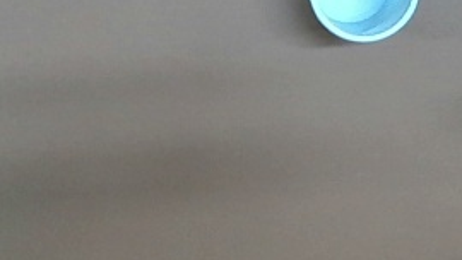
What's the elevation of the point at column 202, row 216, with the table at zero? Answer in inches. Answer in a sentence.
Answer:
Measured up from the table, the point at column 202, row 216 is at 0.0 inches.
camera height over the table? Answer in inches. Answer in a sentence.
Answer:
The lens's height over the table is 25.1 inches.
